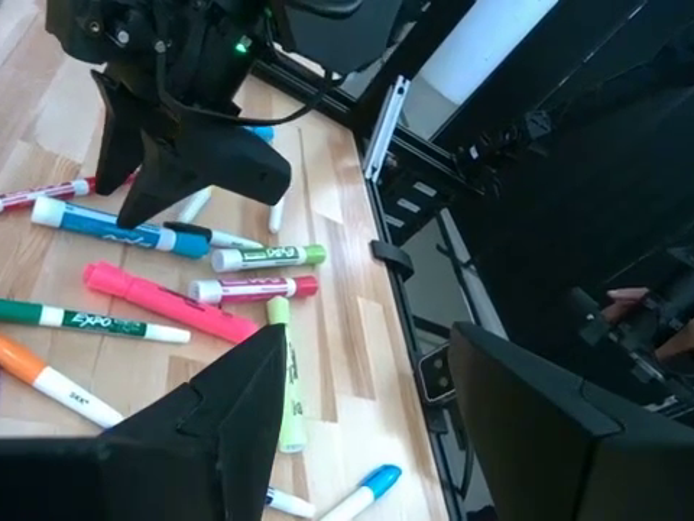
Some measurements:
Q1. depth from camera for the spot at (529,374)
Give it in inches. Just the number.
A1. 3.1

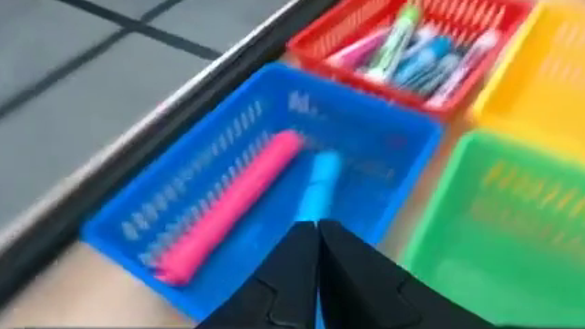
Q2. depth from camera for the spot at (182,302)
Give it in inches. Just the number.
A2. 6.9

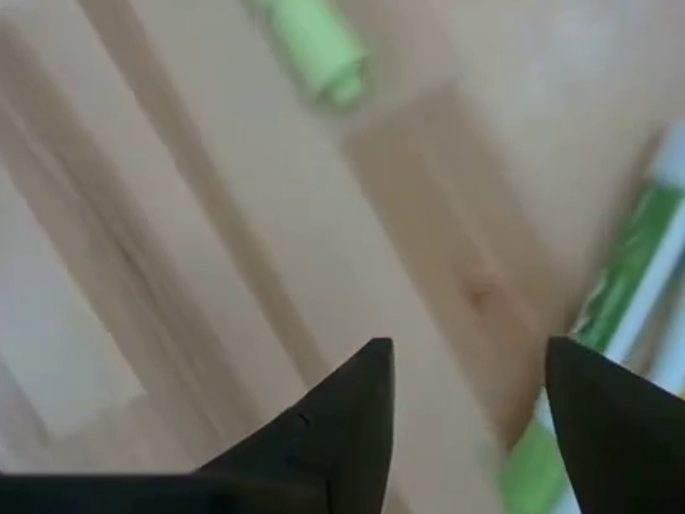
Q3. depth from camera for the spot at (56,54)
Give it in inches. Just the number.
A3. 6.4

